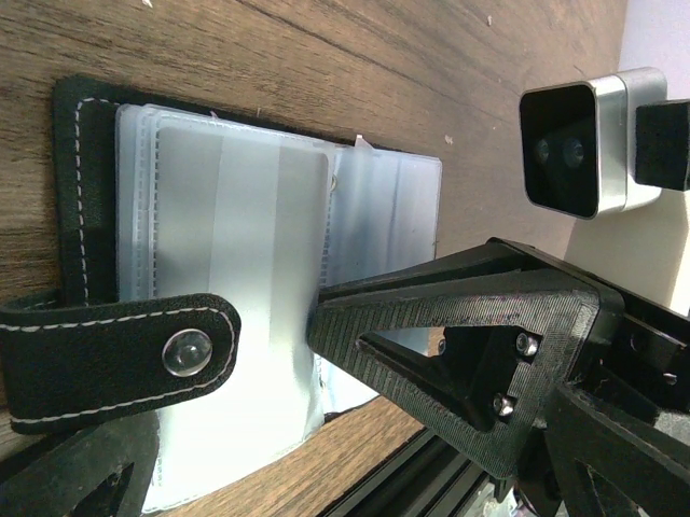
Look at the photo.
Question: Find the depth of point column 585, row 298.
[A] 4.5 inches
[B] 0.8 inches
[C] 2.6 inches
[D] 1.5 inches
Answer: A

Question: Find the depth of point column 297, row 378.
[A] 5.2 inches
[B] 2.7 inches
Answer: A

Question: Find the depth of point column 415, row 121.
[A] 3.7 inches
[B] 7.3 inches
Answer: B

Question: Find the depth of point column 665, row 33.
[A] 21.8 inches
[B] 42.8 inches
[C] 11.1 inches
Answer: A

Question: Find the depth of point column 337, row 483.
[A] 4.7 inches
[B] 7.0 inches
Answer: B

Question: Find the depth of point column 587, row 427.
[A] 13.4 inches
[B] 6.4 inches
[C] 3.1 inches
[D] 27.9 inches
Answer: C

